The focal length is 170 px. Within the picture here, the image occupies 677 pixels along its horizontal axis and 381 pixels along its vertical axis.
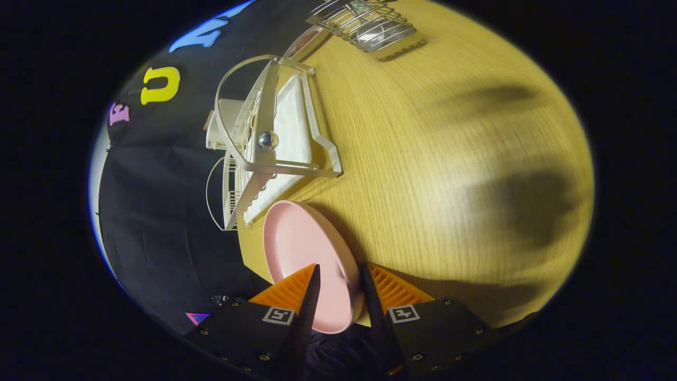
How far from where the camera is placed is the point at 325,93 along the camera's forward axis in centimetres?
19.3

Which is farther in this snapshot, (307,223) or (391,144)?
(307,223)

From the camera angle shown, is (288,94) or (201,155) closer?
(288,94)

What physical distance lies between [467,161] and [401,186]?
0.166 feet

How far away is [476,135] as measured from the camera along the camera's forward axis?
0.075 meters

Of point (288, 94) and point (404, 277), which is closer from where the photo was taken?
point (404, 277)

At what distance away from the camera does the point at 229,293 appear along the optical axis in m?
0.722

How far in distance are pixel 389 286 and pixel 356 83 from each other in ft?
0.710

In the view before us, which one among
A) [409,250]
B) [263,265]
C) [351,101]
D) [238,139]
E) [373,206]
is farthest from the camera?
[238,139]

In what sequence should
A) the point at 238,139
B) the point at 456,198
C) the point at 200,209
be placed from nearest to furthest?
the point at 456,198, the point at 238,139, the point at 200,209

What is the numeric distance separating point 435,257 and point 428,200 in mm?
44

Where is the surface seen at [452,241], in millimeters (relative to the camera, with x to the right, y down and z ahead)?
(66, 30, 88)

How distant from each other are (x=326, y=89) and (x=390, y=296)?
0.264 metres

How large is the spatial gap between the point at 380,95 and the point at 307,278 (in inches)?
7.29

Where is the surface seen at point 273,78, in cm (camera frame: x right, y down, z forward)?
(-8.9, -17.3, 15.4)

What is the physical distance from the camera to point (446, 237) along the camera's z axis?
92 mm

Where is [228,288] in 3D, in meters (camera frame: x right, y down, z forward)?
(-0.702, 0.632, 0.737)

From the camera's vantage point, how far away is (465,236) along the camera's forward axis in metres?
0.082

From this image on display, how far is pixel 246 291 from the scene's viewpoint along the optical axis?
31.61 inches

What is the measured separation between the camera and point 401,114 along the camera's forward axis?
115mm

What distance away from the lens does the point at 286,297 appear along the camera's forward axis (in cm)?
8.5

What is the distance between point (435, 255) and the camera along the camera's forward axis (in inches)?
3.77

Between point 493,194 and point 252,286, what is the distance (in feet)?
3.951
